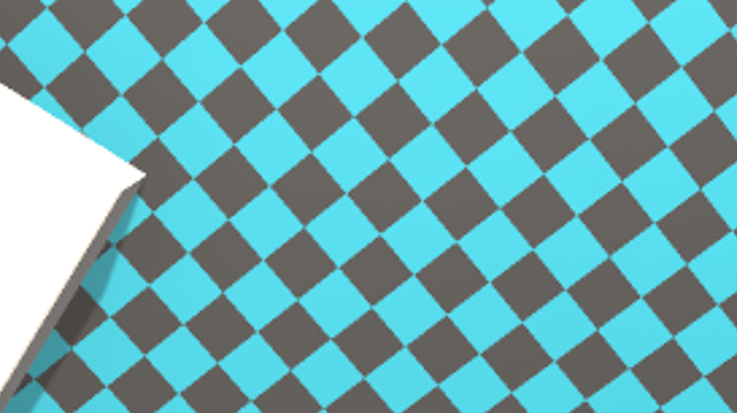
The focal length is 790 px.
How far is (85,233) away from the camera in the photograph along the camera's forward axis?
0.648ft

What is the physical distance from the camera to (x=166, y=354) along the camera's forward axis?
0.771ft

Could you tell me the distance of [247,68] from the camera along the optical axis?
0.220 metres

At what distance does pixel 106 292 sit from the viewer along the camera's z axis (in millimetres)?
230

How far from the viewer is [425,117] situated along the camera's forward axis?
22.5cm

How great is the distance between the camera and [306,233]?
9.05 inches

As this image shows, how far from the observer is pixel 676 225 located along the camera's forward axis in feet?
0.771
